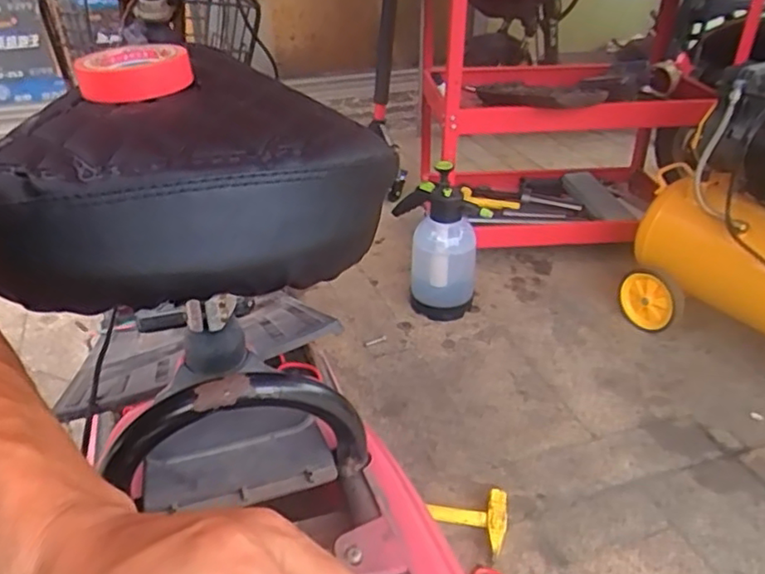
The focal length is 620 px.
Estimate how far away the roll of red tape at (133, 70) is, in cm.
32.4
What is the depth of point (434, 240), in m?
1.355
